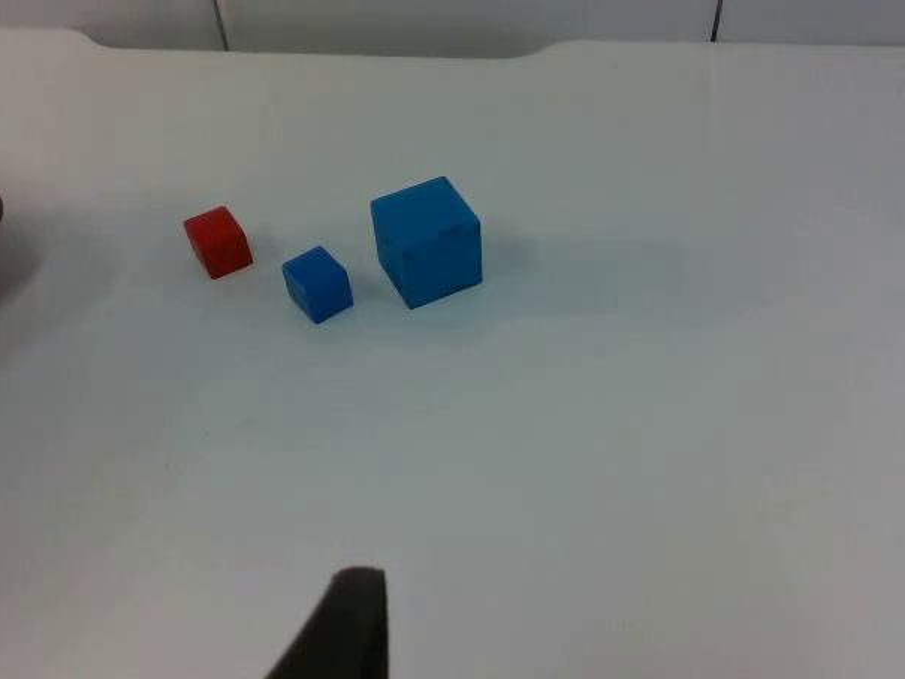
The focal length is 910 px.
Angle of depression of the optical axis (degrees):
47
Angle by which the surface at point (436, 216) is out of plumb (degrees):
90
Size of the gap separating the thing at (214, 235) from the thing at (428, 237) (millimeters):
83
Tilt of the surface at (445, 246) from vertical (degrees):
0
